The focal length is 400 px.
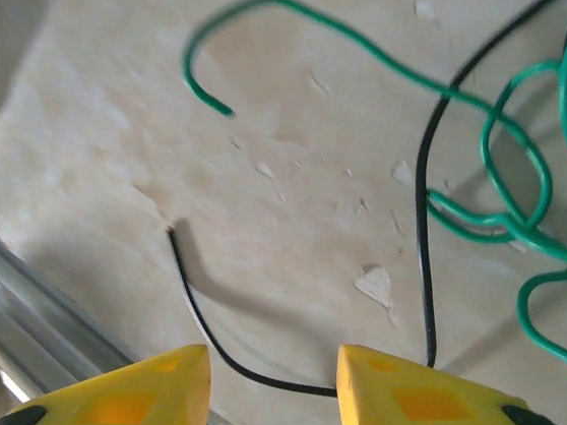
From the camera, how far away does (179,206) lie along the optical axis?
0.604 feet

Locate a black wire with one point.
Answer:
(424, 220)

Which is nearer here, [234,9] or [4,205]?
[234,9]

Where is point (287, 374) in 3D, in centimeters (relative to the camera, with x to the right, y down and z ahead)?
(0.1, 6.9, 16.9)

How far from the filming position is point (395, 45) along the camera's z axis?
138mm

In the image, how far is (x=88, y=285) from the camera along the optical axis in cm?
21.6

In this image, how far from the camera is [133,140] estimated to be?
0.629 feet

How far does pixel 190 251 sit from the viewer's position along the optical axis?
0.603ft

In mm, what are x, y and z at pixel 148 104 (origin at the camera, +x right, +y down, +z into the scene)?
(-63, -51, 186)

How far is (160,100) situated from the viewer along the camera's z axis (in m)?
0.18

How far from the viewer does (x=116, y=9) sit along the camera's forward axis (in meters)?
0.19

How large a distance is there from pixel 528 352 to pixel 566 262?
32 mm

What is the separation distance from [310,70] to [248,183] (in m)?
0.05

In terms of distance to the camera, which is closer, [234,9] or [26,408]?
[26,408]

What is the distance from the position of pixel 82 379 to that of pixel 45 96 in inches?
6.37

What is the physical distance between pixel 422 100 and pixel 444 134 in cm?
1.4

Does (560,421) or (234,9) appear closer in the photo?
(560,421)

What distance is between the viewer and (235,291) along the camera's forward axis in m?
0.18
